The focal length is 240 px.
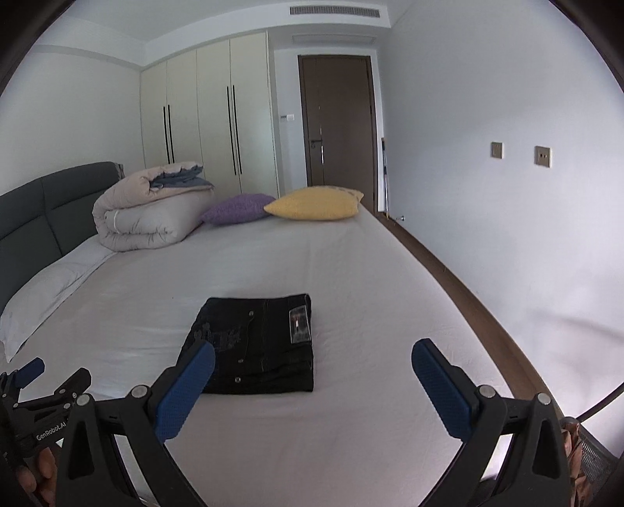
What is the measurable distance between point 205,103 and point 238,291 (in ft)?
8.459

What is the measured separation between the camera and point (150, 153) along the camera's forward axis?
83.39 inches

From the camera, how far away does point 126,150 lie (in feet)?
6.005

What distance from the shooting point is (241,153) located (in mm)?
2405

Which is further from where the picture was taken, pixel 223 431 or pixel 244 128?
pixel 244 128

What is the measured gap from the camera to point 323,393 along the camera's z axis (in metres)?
0.324

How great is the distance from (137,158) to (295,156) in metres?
1.964

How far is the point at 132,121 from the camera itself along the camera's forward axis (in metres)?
1.749

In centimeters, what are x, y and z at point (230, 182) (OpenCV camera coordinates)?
(-95.4, -98.5, 252.7)

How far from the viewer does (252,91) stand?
6.787 ft

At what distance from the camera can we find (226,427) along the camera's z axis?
0.274 m

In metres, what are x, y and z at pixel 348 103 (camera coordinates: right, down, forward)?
(0.425, -2.020, 2.425)

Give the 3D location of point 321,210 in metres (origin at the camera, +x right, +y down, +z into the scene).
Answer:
(0.034, -0.253, 1.032)

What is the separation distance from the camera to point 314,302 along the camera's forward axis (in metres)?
0.532

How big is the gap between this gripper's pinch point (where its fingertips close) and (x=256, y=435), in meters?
0.251

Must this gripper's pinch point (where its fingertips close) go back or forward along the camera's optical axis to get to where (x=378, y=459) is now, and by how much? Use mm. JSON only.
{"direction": "forward", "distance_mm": 90}

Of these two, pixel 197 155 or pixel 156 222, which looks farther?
pixel 197 155

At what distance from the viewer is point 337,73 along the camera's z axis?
220.3 cm

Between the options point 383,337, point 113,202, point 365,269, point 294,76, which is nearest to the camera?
point 383,337

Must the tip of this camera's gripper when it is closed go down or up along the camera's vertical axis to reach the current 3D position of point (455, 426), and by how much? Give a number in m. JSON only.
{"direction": "down", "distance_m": 0.023}

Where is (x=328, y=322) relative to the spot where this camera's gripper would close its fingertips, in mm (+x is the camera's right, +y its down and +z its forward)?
(28, 71, 339)

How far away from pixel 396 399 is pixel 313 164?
2849 millimetres

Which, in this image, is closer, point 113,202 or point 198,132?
point 113,202

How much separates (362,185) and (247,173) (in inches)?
56.99

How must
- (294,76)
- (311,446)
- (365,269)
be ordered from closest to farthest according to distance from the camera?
(311,446)
(365,269)
(294,76)

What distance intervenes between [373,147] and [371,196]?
664 mm

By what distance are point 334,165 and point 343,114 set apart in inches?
26.65
